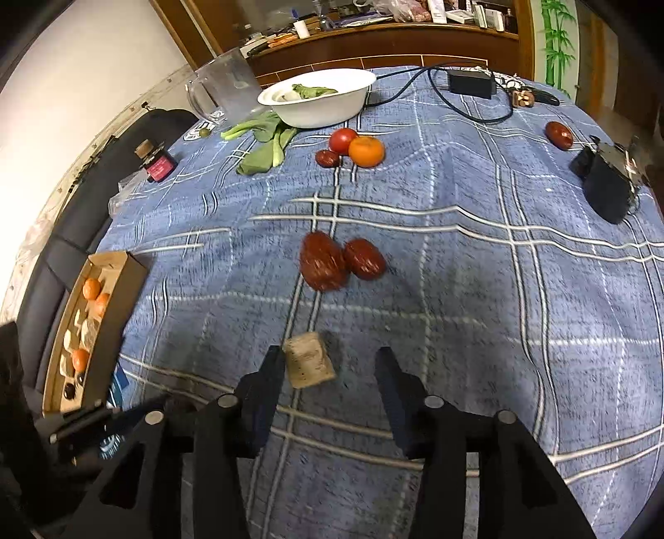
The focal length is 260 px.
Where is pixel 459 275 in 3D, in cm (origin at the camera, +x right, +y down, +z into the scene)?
(8.0, -0.7, 14.2)

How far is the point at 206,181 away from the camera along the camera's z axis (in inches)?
11.55

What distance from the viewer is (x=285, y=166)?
0.837 feet

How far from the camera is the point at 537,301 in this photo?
11.6 cm

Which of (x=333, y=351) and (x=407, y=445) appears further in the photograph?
(x=333, y=351)

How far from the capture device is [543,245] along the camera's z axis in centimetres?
12.8

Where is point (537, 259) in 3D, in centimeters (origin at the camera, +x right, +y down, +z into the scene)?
(13.9, -1.8, 12.7)

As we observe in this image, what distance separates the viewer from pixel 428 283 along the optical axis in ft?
0.48

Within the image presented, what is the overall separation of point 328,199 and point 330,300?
0.08 m

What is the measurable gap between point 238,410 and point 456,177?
0.19 m

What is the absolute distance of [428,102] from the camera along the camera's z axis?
25.3cm

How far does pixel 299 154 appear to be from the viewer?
0.26m

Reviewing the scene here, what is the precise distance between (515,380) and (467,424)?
0.06m

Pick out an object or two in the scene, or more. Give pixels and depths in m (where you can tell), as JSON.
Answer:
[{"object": "tan block", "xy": [309, 360], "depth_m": 0.117}, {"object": "box", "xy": [99, 314]}]

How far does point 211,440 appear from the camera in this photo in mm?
56

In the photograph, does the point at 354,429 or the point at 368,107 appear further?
the point at 368,107

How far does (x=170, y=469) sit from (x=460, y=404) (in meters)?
0.13

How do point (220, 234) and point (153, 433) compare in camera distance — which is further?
point (220, 234)
